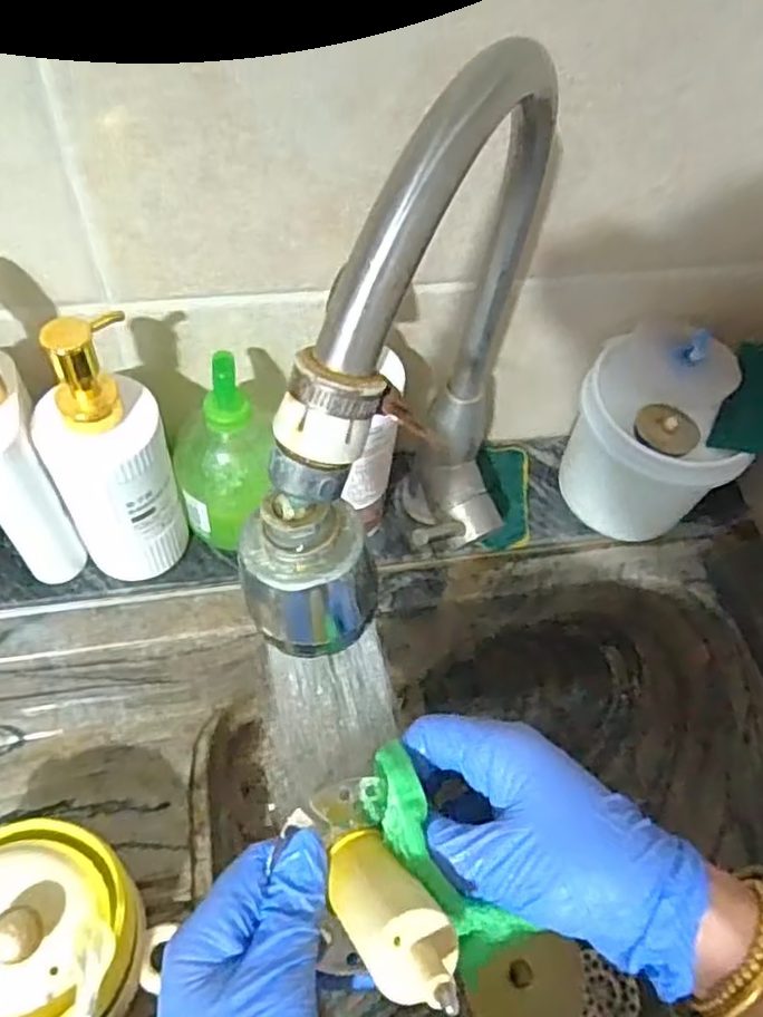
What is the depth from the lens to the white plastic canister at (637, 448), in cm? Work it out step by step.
Edges: (652, 326), (652, 540)
Actual size across the view: about 16.4 cm
Size in the image = 540 - 326 = 214 px
Focal length: about 740 px
Distance from the camera = focal length * actual size / size in the image = 740 * 16.4 / 214 = 56.7 cm
